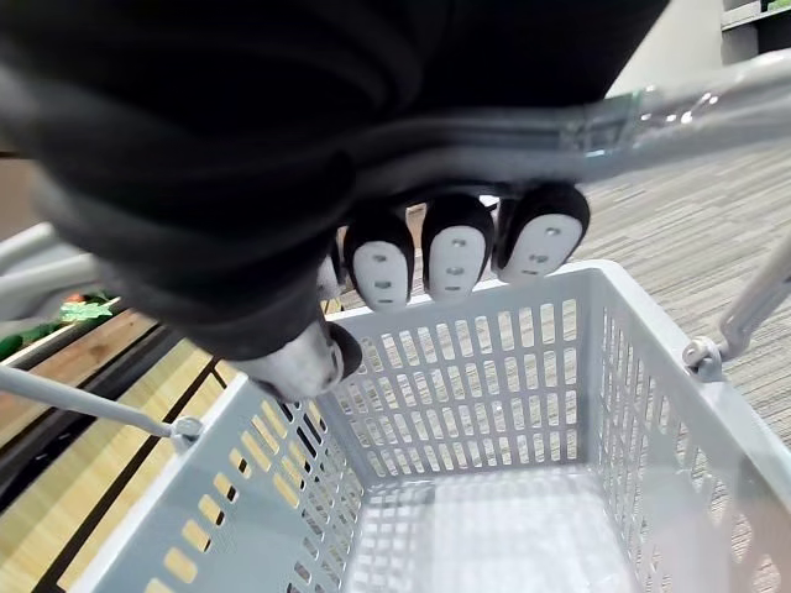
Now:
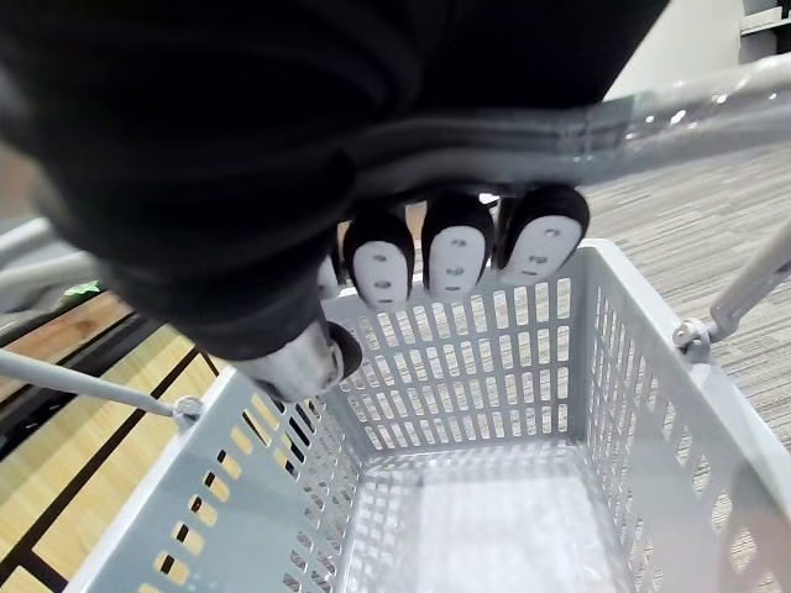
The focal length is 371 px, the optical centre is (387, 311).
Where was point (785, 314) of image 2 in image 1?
out of view
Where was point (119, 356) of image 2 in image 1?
[133, 379]
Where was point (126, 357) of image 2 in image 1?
[140, 380]
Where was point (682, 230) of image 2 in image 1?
[682, 223]
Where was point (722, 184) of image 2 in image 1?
[717, 176]
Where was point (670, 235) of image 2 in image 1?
[670, 229]
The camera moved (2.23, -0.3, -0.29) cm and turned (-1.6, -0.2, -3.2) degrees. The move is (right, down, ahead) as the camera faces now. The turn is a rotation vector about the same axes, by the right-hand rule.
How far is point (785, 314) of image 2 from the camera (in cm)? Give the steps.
Same point in image 1: out of view, so can't triangulate
Depth ≈ 70.4 cm
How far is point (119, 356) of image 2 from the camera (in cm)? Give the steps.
Same point in image 1: (133, 379)
Lens distortion: small
Without the rotation = (133, 379) rotated by (1.6, 0.2, 3.2) degrees = (133, 354)
Shift in x = 133 - 119 = 14 px
Pixels from centre = 133 - 387 = -254 px
Depth = (focal length × move right - pixels from centre × move ahead) / shift = (371 × 2.23 - (-254) × (-0.29)) / 14 = (827.33 - 73.66) / 14 = 753.67 / 14 = 53.8 cm
